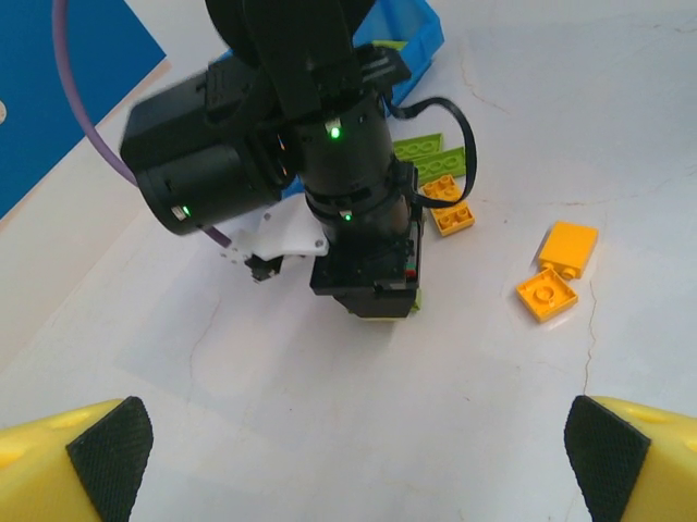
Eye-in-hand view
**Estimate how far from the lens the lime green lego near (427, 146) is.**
46.9cm

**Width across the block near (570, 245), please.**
3.2cm

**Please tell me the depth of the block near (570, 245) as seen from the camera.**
32.7cm

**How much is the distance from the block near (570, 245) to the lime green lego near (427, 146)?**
20.0cm

